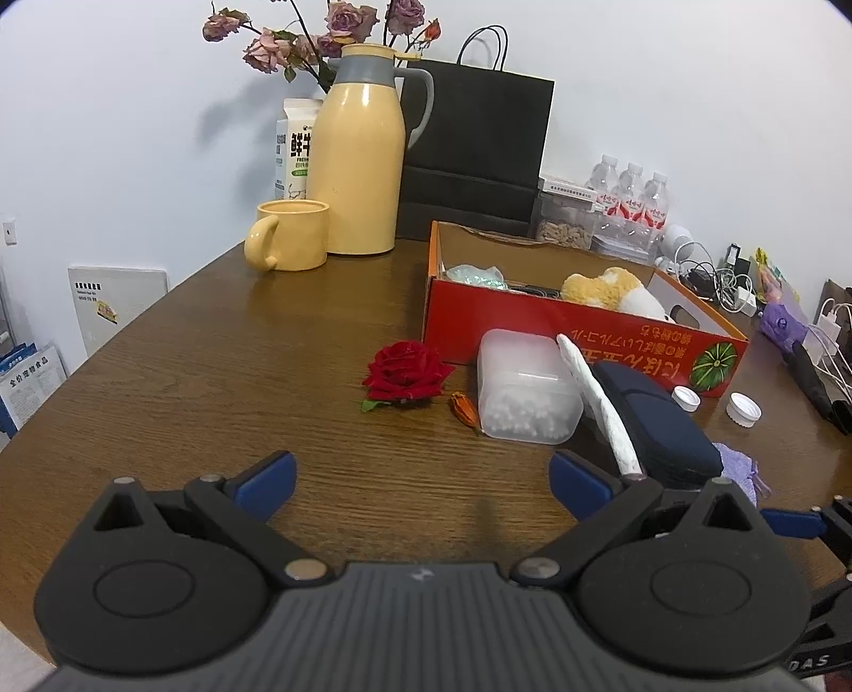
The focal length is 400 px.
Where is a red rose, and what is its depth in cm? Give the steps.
Position in the image: (406, 371)
Endpoints: (369, 374), (450, 366)
Size in pixels = sqrt((450 - 369)^2 + (374 - 366)^2) = 81 px
Real size ≈ 5.6 cm
Depth = focal length * real size / size in pixels = 400 * 5.6 / 81 = 27.7 cm
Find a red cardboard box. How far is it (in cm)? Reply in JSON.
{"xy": [699, 352], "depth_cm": 30.7}
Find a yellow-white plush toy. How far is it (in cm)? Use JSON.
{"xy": [616, 289], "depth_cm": 39.9}
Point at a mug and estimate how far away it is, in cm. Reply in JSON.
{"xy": [288, 236], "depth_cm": 44.6}
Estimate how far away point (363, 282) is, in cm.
46.6
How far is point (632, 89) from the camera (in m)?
0.594
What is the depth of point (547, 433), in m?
0.248
